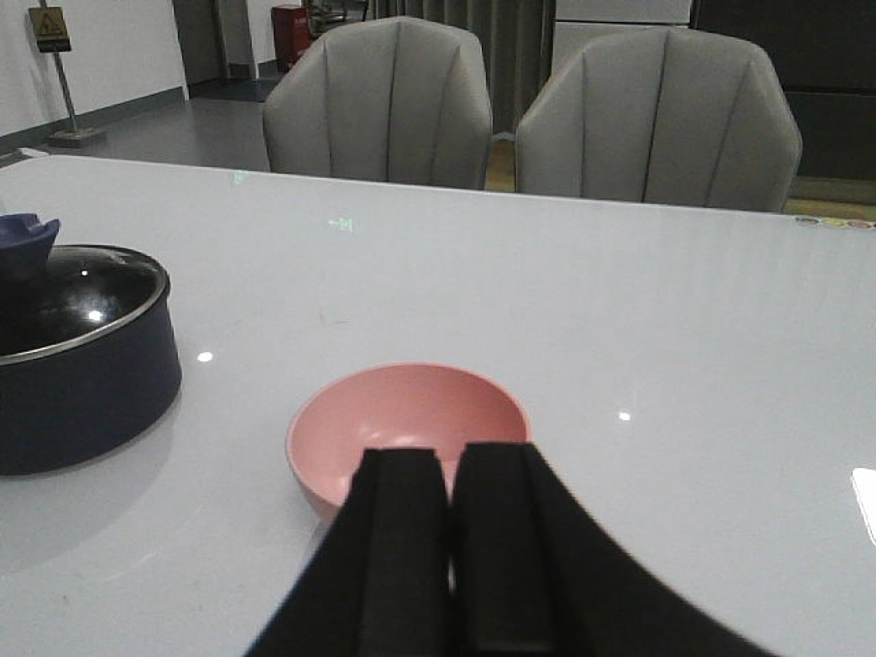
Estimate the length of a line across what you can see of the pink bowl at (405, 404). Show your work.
True size: about 13.5 cm
Opposite edges: (289, 458), (517, 404)
Size in pixels = sqrt((517 - 289)^2 + (458 - 404)^2) = 234 px
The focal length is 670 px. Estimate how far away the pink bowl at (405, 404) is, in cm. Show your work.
Depth = focal length * true size / size in pixels = 670 * 13.5 / 234 = 38.7 cm
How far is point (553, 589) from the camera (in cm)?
8.2
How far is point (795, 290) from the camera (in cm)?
65.2
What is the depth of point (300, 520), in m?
0.40
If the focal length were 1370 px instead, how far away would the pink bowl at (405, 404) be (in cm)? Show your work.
Depth = focal length * true size / size in pixels = 1370 * 13.5 / 234 = 79.0 cm
